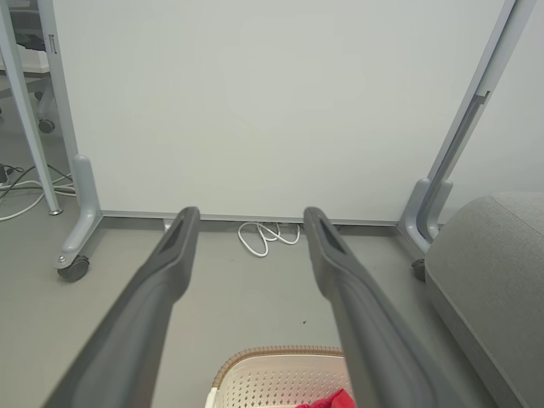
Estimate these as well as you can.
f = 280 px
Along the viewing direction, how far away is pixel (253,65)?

roughly 0.598 m

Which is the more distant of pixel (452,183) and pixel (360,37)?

pixel (452,183)

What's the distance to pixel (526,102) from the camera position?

roughly 0.725 m

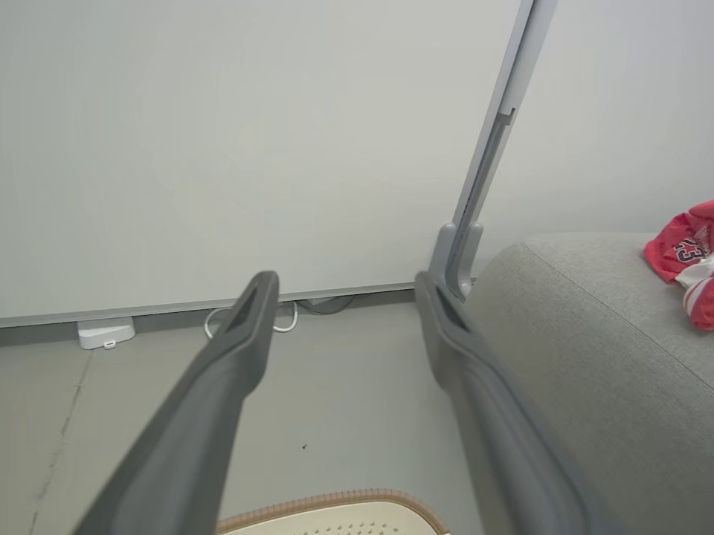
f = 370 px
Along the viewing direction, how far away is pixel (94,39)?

roughly 0.446 m

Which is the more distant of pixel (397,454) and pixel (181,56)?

pixel (397,454)

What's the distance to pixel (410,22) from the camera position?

roughly 0.565 m

